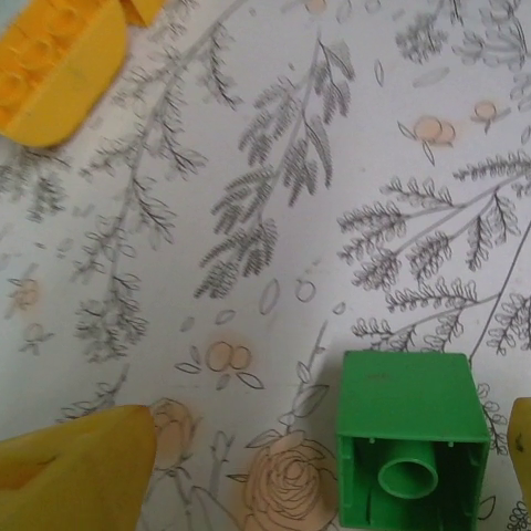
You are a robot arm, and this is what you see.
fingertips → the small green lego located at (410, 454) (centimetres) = 1.8
